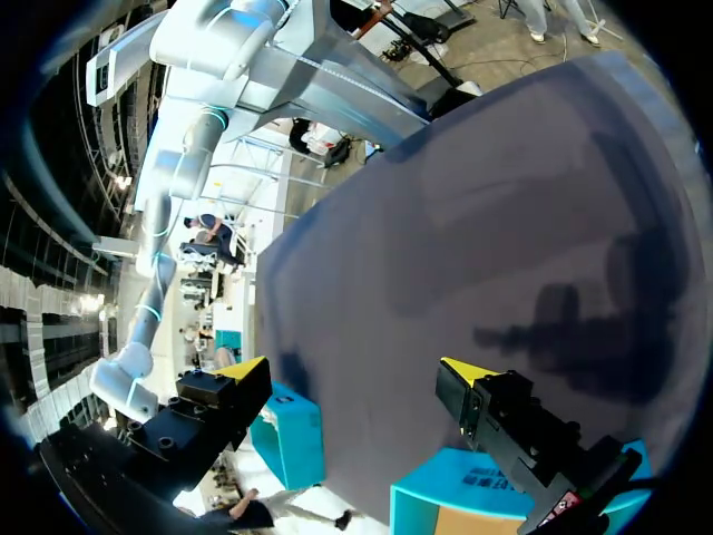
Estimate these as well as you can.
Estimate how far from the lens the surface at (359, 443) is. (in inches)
The camera sees the surface at (359, 443) at a depth of 18 inches.

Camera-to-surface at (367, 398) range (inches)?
The range from the camera to the surface at (367, 398) is 19 inches.

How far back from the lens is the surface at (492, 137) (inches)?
From where the picture was taken, the surface at (492, 137) is about 12 inches away.

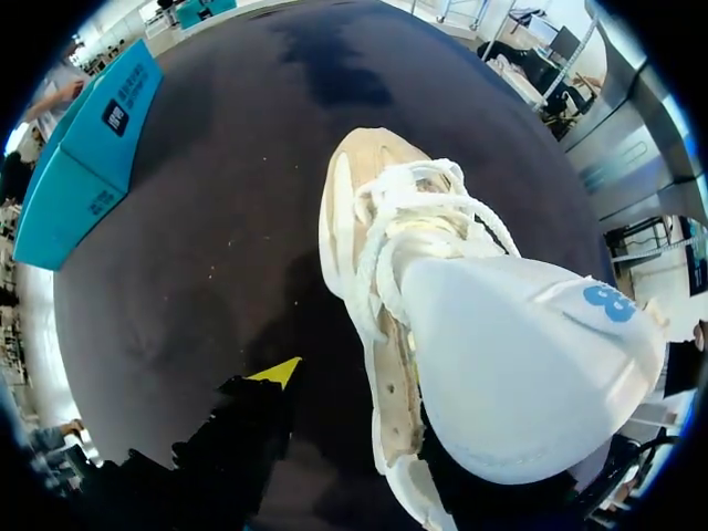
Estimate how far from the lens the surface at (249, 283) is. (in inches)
The camera sees the surface at (249, 283) at a depth of 7 inches.

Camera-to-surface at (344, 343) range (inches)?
The range from the camera to the surface at (344, 343) is 7 inches.

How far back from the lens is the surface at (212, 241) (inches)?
From where the picture was taken, the surface at (212, 241) is about 7 inches away.

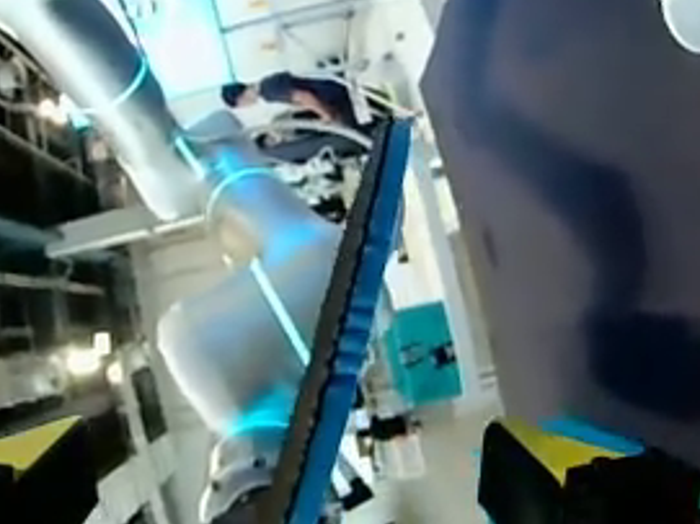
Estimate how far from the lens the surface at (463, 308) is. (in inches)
The camera sees the surface at (463, 308) at a depth of 61 inches.

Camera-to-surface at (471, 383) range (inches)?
The range from the camera to the surface at (471, 383) is 60 inches.

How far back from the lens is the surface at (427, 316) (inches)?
From where the picture was taken, the surface at (427, 316) is about 63 inches away.

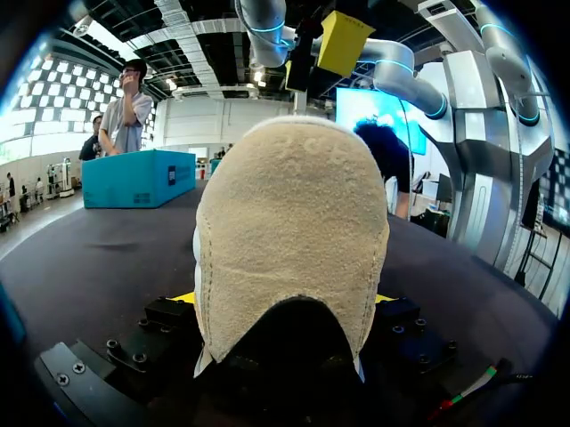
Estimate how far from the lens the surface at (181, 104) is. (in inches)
The camera sees the surface at (181, 104) at a depth of 214 inches.

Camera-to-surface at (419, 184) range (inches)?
The range from the camera to the surface at (419, 184) is 95 inches.

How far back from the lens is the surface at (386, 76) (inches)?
From where the picture was taken, the surface at (386, 76) is about 14 inches away.

